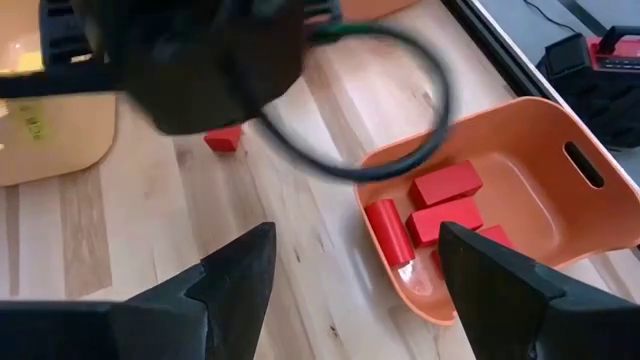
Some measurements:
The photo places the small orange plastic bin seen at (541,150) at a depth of 32.3 cm.
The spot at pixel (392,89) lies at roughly 39.7 cm from the camera.
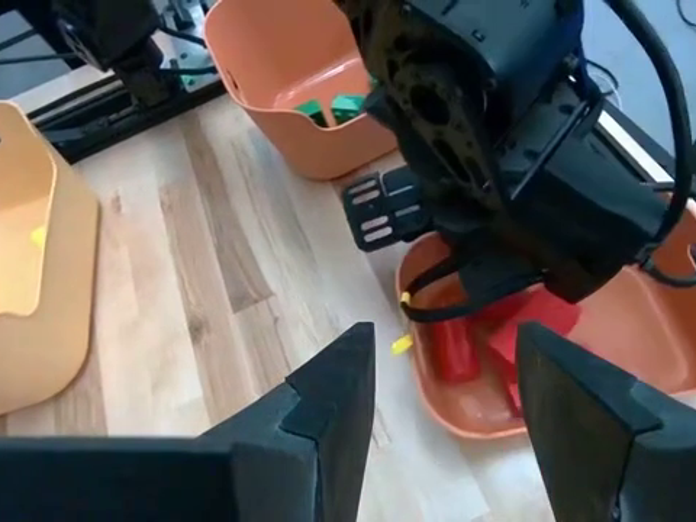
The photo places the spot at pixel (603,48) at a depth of 158.7 cm.
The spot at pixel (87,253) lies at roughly 49.3 cm from the camera.
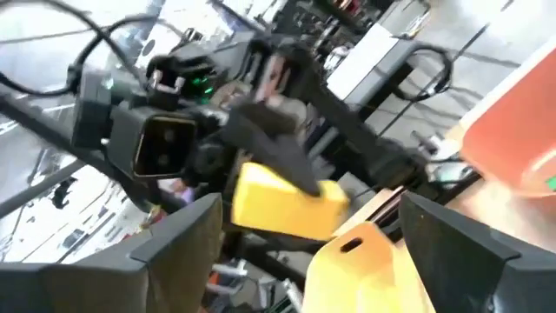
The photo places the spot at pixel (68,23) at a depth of 294.2 cm.
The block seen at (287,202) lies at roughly 17.1 cm from the camera.
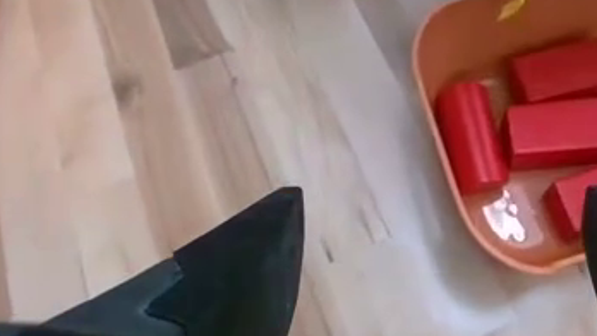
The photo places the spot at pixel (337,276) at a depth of 32.3 cm.
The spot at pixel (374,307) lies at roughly 31.3 cm from the camera.
